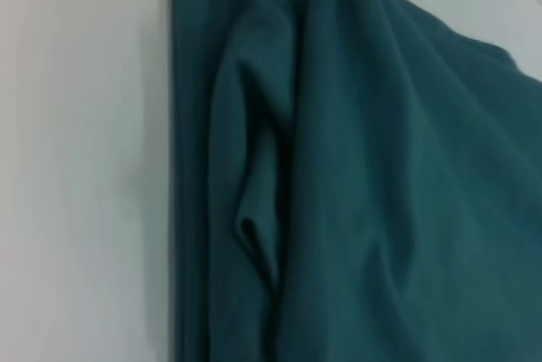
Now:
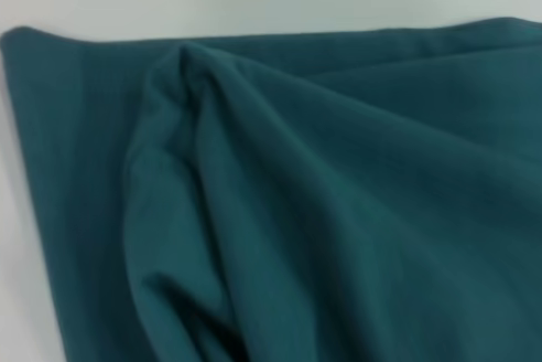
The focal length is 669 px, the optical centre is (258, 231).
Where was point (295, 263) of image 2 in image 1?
[366, 119]
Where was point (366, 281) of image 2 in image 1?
[415, 154]
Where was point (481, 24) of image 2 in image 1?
[486, 40]
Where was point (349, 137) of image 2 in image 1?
[409, 56]
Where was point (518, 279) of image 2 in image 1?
[489, 221]
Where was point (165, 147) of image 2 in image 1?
out of view
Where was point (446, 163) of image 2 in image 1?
[464, 112]
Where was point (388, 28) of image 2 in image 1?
[426, 8]
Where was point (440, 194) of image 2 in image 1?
[455, 132]
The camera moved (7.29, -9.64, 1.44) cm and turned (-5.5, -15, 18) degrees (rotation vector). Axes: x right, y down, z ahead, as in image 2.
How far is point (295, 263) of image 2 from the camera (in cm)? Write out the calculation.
Same point in image 1: (366, 119)
Lens distortion: small
With the camera's turn undone = (366, 119) rotated by (5.5, 15, -18) degrees = (504, -19)
Disparity in y = -19 - 263 = -282 px
Pixels from centre = -19 - 231 = -250 px
Depth = (focal length * move down - pixels from centre * move ahead) / disparity = (669 * (-9.64) - (-250) * 1.44) / (-282) = (-6449.16 - (-360)) / (-282) = -6089.16 / (-282) = 21.6 cm
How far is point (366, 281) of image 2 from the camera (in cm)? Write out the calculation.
Same point in image 1: (415, 154)
Lens distortion: small
With the camera's turn undone = (415, 154) rotated by (5.5, 15, -18) degrees = (571, -2)
Disparity in y = -2 - 281 = -283 px
Pixels from centre = -2 - 231 = -233 px
Depth = (focal length * move down - pixels from centre * move ahead) / disparity = (669 * (-9.64) - (-233) * 1.44) / (-283) = (-6449.16 - (-335.52)) / (-283) = -6113.64 / (-283) = 21.6 cm
